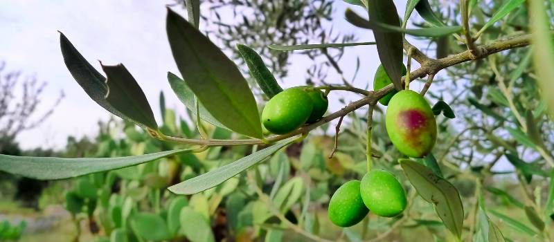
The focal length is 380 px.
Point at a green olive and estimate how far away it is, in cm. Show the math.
Location: (411, 124)
Opposite edges: (401, 90), (421, 157)
Span in pixels = sqrt((421 - 401)**2 + (157 - 90)**2) = 70 px
Actual span ~ 2.2 cm
Distance from the camera = focal length * actual span / span in pixels = 380 * 2.2 / 70 = 11.9 cm
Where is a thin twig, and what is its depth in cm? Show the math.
Location: (336, 137)
Opposite edges: (331, 157), (341, 116)
Span in pixels = sqrt((341 - 331)**2 + (157 - 116)**2) = 42 px
Actual span ~ 1.7 cm
Distance from the camera = focal length * actual span / span in pixels = 380 * 1.7 / 42 = 15.4 cm
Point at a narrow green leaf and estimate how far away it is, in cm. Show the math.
Location: (213, 77)
Opposite edges: (167, 8), (257, 137)
Span in pixels = sqrt((257 - 167)**2 + (137 - 8)**2) = 157 px
Actual span ~ 4.8 cm
Distance from the camera = focal length * actual span / span in pixels = 380 * 4.8 / 157 = 11.6 cm
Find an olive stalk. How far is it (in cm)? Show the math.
Location: (369, 136)
Opposite edges: (368, 171), (370, 105)
Span in pixels = sqrt((370 - 368)**2 + (171 - 105)**2) = 66 px
Actual span ~ 2.5 cm
Distance from the camera = focal length * actual span / span in pixels = 380 * 2.5 / 66 = 14.4 cm
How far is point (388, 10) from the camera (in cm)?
11.4
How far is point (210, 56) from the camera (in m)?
0.110
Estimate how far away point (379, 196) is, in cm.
14.0
